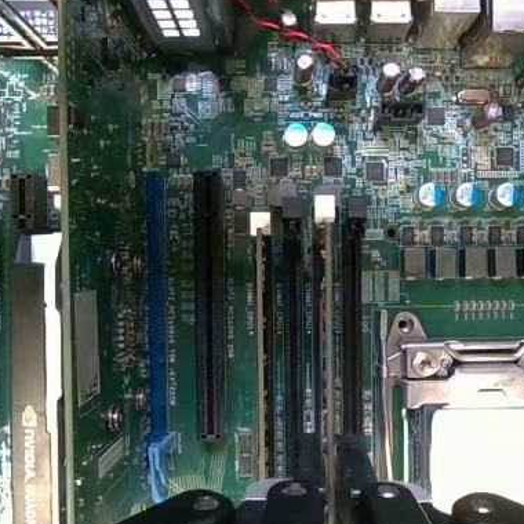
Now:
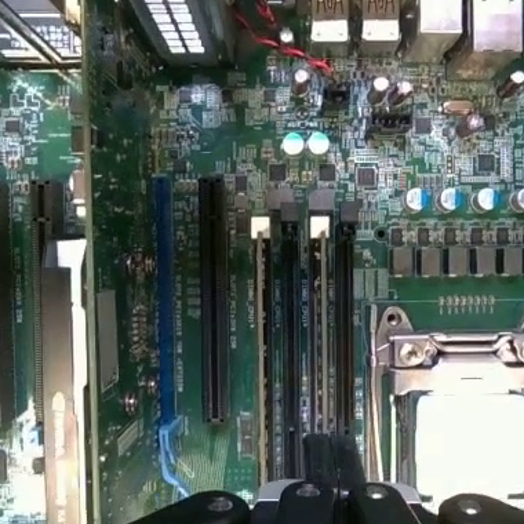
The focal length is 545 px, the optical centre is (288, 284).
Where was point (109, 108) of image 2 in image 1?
[91, 86]
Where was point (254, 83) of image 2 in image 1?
[254, 71]
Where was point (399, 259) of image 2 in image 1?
[411, 261]
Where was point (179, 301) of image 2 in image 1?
[172, 306]
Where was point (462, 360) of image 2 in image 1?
[480, 370]
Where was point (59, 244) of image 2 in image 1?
[33, 239]
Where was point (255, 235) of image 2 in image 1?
[255, 232]
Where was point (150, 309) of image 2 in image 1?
[139, 314]
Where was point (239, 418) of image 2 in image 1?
[237, 434]
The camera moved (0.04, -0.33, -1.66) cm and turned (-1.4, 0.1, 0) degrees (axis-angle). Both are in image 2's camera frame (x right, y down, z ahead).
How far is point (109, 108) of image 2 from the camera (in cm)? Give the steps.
Same point in image 1: (91, 86)
Lens distortion: small
Corrected for the turn = (91, 86) rotated by (1.4, -0.1, 0) degrees = (88, 71)
Disparity in y = 71 - 108 = -37 px
Pixels from centre = 71 - 284 = -213 px
Depth = (focal length * move down - pixels from centre * move ahead) / disparity = (545 * (-0.33) - (-213) * (-1.66)) / (-37) = (-179.85 - 353.58) / (-37) = -533.43 / (-37) = 14.4 cm
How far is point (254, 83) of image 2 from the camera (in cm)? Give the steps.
Same point in image 1: (254, 71)
Lens distortion: small
Corrected for the turn = (254, 71) rotated by (1.4, -0.1, 0) degrees = (253, 55)
Disparity in y = 55 - 83 = -28 px
Pixels from centre = 55 - 284 = -229 px
Depth = (focal length * move down - pixels from centre * move ahead) / disparity = (545 * (-0.33) - (-229) * (-1.66)) / (-28) = (-179.85 - 380.14) / (-28) = -559.99 / (-28) = 20.0 cm
